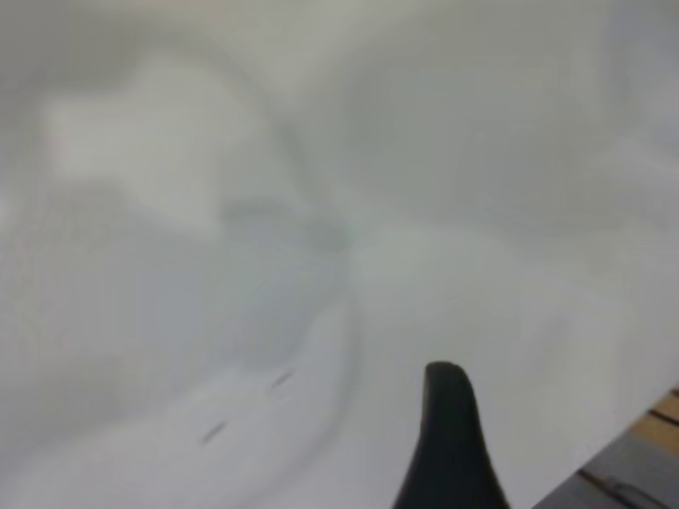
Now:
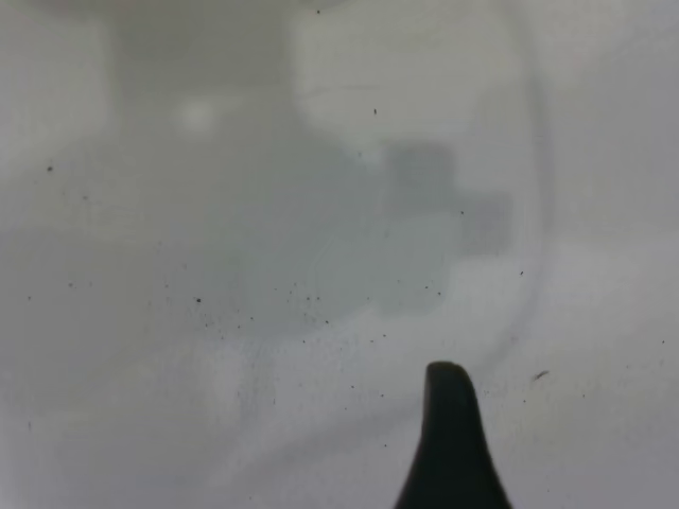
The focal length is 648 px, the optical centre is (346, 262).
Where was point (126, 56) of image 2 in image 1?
out of view
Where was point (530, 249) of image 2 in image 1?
[207, 250]
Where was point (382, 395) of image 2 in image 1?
[85, 466]
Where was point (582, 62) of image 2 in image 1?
[183, 27]
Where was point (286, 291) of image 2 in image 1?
out of view
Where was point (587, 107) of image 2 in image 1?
[209, 78]
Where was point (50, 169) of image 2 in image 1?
out of view
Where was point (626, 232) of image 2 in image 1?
[310, 202]
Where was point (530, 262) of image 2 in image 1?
[213, 263]
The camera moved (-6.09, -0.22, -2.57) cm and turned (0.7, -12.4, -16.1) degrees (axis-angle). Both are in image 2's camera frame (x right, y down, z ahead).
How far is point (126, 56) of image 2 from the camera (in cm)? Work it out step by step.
Match in image 1: out of view, so can't triangulate
Depth ≈ 17.5 cm
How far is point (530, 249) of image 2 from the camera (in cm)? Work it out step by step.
Match in image 1: (207, 250)
Lens distortion: small
Corrected for the turn = (207, 250) rotated by (-0.7, 12.4, 16.1) degrees = (355, 240)
Disparity in x = 355 - 530 = -175 px
Pixels from centre = 355 - 346 = 9 px
Depth = (focal length · move right - pixels from centre · move ahead) / disparity = (648 · (-6.09) - 9 · (-2.57)) / (-175) = (-3946.32 - (-23.13)) / (-175) = -3923.19 / (-175) = 22.4 cm
